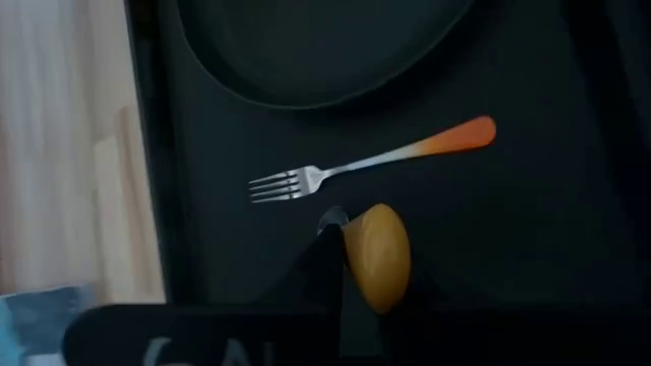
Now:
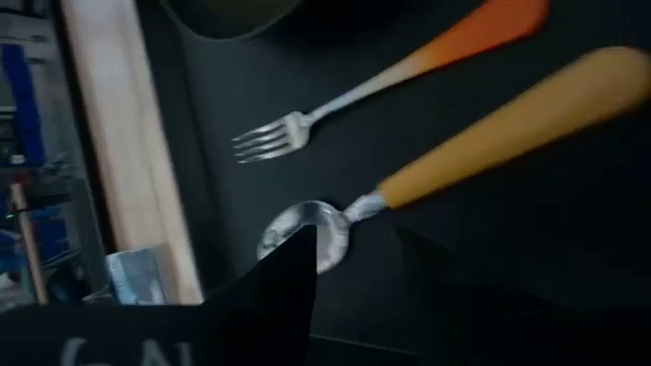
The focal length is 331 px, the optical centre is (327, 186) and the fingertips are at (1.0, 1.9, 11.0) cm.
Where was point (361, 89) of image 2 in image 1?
[374, 159]
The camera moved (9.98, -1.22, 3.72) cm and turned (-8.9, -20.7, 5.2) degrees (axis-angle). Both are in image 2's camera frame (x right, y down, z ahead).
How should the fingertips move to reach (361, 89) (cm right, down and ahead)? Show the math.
Match in image 1: (374, 159)
Lens distortion: small
With the camera's turn undone = (374, 159) rotated by (8.9, 20.7, -5.2) degrees = (507, 88)
Shift in x = 507 - 361 = 146 px
Pixels from centre = 507 - 327 = 180 px
Depth = (focal length * move right - pixels from centre * move ahead) / shift = (331 * 9.98 - 180 * 3.72) / 146 = (3303.38 - 669.6) / 146 = 2633.78 / 146 = 18.0 cm
Right of the camera = (x - centre x) * depth / focal length = (361 - 327) * 18.0 / 331 = 1.8 cm
Down from the camera = (y - centre y) * depth / focal length = (89 - 186) * 18.0 / 331 = -5.3 cm
From the fingertips = (right, down, depth) - fingertips = (1.8, -5.3, 18.0) - (1.0, 1.9, 11.0) = (0.8, -7.2, 7.0) cm
Would the fingertips close on that exact spot? no
